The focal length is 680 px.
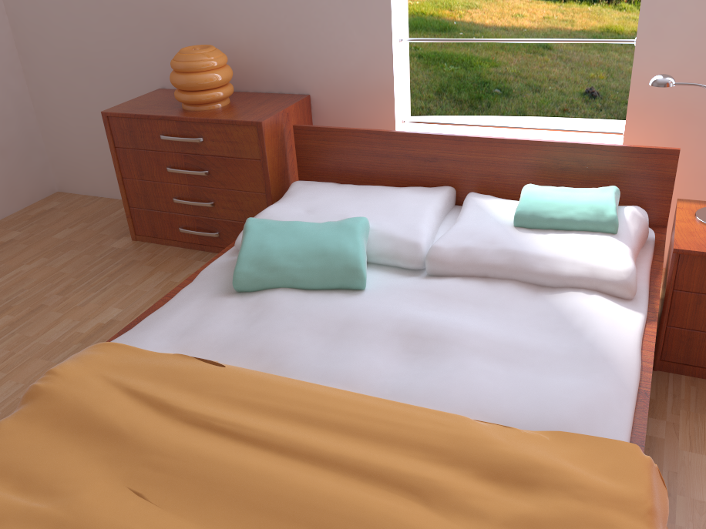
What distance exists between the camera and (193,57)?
2766 millimetres

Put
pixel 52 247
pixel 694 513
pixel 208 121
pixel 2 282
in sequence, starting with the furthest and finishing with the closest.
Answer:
pixel 52 247 → pixel 2 282 → pixel 208 121 → pixel 694 513

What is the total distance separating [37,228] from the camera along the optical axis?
11.3 ft

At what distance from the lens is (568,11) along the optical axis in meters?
4.33

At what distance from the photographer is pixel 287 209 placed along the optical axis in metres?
2.43

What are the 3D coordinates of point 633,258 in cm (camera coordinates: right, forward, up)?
(81, 200, 2)

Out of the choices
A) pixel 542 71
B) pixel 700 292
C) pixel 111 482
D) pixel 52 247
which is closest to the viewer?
pixel 111 482

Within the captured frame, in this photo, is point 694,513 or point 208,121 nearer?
point 694,513

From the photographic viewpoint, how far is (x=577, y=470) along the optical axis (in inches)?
51.8

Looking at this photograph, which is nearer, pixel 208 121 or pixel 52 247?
pixel 208 121

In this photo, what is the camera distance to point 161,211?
3086 mm

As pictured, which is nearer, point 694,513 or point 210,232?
point 694,513

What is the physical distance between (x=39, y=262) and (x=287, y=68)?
1.42 metres

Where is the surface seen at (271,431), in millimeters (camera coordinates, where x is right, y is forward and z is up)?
(-176, 1473, -362)

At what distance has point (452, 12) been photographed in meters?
4.53

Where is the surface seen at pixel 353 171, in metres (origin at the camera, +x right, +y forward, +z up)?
(0.00, 2.76, 0.38)

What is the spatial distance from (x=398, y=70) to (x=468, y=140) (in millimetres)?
521

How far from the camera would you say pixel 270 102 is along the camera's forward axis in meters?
2.90

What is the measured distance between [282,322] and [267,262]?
23 centimetres

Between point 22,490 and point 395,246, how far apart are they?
1.26 metres

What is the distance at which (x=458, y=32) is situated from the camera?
15.0 feet

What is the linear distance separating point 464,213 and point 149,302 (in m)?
1.29

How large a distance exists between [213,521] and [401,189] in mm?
1534
